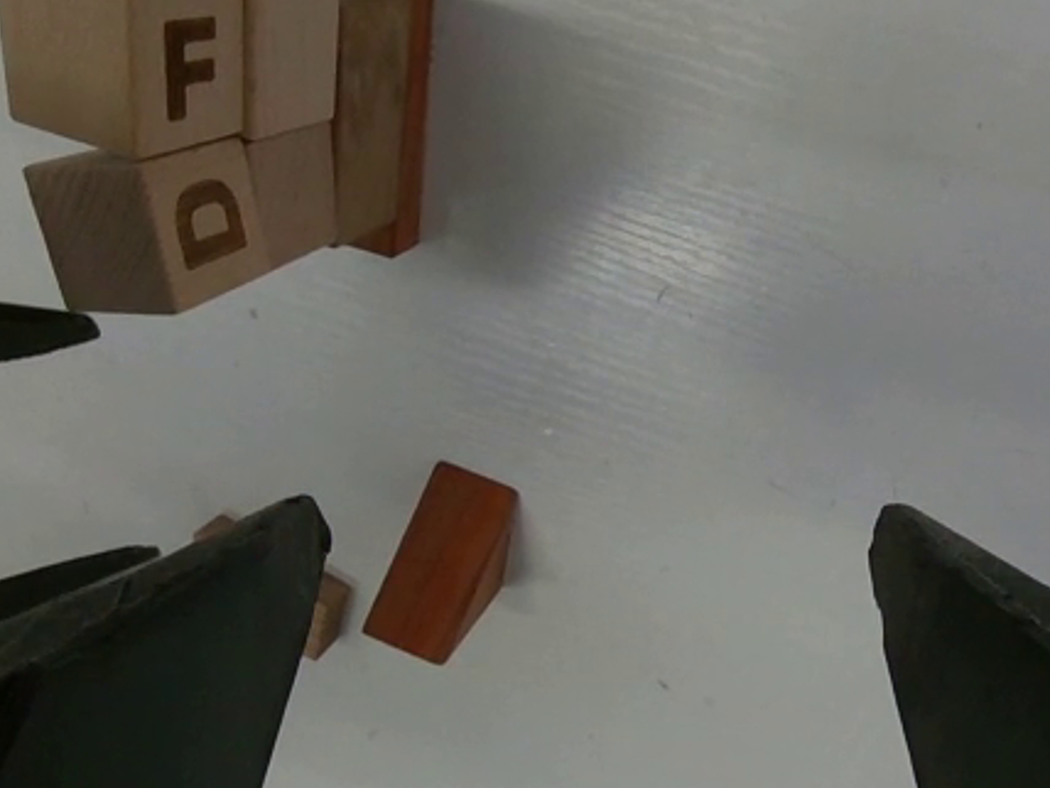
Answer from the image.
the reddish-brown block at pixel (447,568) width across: 3.5 cm.
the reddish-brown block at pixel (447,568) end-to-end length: 5.9 cm.
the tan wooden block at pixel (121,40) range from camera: 16.6 cm.
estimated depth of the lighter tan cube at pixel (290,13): 20.1 cm.
